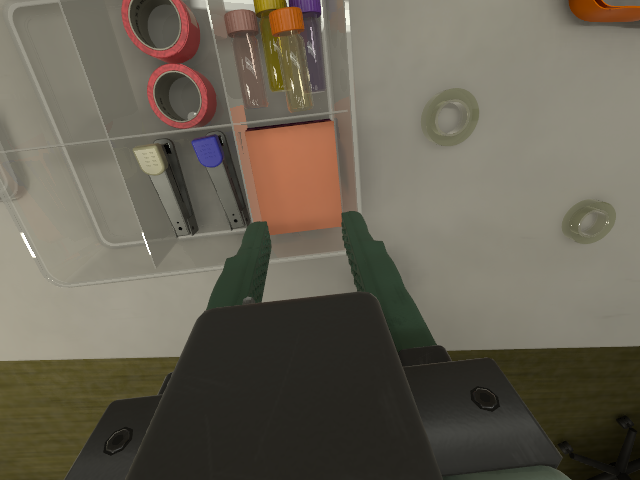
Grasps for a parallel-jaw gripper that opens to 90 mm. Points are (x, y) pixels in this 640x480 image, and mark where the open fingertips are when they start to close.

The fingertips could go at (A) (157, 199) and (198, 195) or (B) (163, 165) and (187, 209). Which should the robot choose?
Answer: A

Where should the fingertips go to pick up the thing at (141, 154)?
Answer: [[142, 190], [205, 172]]

